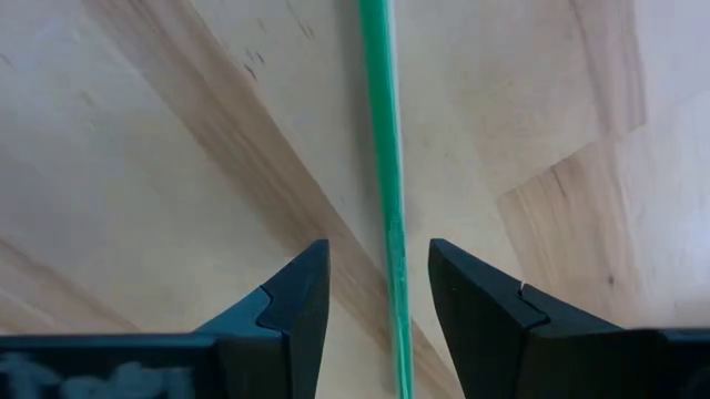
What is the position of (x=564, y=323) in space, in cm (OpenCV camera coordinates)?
(3.6, 2.1, 6.1)

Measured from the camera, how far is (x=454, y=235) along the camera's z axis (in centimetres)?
12.2

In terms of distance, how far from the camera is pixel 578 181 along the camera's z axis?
123mm

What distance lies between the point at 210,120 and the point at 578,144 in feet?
0.367

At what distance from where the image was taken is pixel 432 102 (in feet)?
0.330

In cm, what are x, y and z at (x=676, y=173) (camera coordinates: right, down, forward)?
(11.8, -0.9, 13.0)

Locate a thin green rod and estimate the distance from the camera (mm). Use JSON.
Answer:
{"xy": [386, 190], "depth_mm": 109}

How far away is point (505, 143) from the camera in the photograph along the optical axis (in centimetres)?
11.1

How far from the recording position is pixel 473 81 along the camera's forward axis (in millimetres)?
100

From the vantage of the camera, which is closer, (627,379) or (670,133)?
(627,379)

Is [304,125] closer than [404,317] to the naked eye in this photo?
Yes

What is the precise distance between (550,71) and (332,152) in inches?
2.65

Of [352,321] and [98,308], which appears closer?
[98,308]

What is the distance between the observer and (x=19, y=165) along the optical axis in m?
0.087

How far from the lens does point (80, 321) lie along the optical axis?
108 mm

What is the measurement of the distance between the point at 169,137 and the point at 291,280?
0.049m

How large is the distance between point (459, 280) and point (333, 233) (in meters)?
0.043

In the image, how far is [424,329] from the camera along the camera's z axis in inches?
5.46
